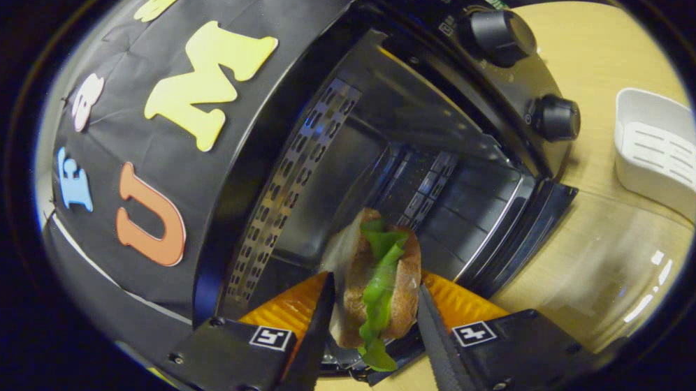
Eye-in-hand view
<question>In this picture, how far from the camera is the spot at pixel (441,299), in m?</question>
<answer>0.098 m</answer>
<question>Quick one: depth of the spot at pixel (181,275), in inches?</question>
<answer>22.9 in</answer>
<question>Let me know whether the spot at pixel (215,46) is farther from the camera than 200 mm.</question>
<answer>yes</answer>
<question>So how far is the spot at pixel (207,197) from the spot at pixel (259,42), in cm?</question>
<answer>47.2 cm</answer>
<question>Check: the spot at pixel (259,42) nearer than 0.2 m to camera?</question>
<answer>no</answer>
